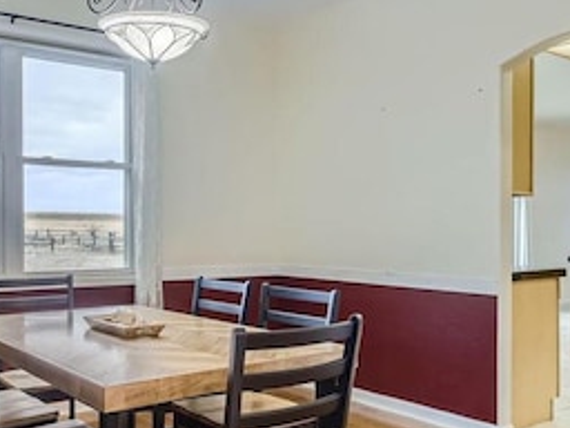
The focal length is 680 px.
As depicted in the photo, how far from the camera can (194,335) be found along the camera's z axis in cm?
236

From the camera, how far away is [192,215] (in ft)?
15.0

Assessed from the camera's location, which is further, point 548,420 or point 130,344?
point 548,420

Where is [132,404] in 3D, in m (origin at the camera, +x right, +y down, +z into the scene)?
(-0.38, 0.47, 1.59)

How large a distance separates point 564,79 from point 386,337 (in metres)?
3.90

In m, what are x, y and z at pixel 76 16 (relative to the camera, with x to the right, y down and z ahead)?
(-1.27, -1.18, 4.05)

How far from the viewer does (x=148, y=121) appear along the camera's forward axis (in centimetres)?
423

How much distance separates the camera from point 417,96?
13.9 feet

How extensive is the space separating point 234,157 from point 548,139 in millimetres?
6415

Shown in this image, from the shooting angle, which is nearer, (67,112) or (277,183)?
(67,112)

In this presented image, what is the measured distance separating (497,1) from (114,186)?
8.01ft

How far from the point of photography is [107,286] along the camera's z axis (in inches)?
162

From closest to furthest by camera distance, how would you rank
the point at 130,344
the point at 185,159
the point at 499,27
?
the point at 130,344, the point at 499,27, the point at 185,159

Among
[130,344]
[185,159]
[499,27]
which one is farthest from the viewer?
[185,159]

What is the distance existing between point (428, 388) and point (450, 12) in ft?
7.10

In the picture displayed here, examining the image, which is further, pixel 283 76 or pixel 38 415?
pixel 283 76

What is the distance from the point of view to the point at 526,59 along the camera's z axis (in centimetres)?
387

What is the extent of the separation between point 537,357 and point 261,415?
290cm

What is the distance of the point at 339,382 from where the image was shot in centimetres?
183

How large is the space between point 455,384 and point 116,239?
87.8 inches

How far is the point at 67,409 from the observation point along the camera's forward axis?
11.7ft

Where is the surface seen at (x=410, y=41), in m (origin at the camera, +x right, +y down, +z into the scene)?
(0.72, -1.02, 4.29)

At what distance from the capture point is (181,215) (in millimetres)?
4524
